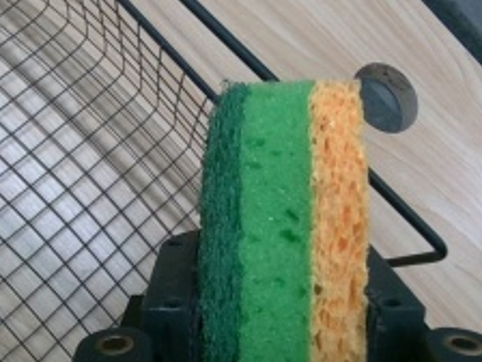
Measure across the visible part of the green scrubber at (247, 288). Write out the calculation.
Actual size ≈ 1.8 cm
Endpoints: (201, 287), (310, 290)
Size in pixels = √((310 − 201)² + (290 − 287)²) = 109 px
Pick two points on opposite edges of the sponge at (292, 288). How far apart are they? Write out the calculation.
Actual size ≈ 2.6 cm
Endpoints: (200, 286), (361, 291)
Size in pixels = √((361 − 200)² + (291 − 286)²) = 161 px
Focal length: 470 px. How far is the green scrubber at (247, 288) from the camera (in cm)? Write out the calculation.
Depth = focal length × actual size ÷ size in pixels = 470 × 1.8 ÷ 109 = 7.8 cm
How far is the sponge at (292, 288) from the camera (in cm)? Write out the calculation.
Depth = focal length × actual size ÷ size in pixels = 470 × 2.6 ÷ 161 = 7.6 cm
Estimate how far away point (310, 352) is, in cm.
7.0
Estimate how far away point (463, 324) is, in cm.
28.5
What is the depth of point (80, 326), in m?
0.225
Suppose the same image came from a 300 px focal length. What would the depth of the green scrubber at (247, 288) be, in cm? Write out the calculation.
Depth = focal length × actual size ÷ size in pixels = 300 × 1.8 ÷ 109 = 5.0 cm
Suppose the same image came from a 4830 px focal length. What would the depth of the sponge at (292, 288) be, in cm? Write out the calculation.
Depth = focal length × actual size ÷ size in pixels = 4830 × 2.6 ÷ 161 = 78.0 cm
